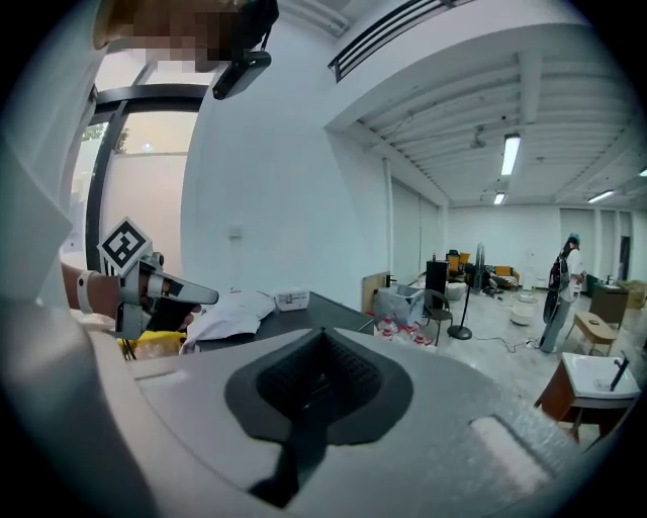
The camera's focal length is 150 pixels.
Looking at this photo, is the surface at 228,271 farther from the camera than the surface at 352,165?
A. No
B. Yes

A

Which one is deeper in the image, the surface at 338,285 or the surface at 307,217?
A. the surface at 307,217
B. the surface at 338,285

B

Is the camera more than 1 m away from the surface at 359,194?
A. Yes
B. No

A

Under 3 m from the camera, the surface at 326,209?
A. Yes
B. No

A

the depth at the surface at 197,349?
A. 0.10 m
B. 0.33 m
C. 0.18 m

B

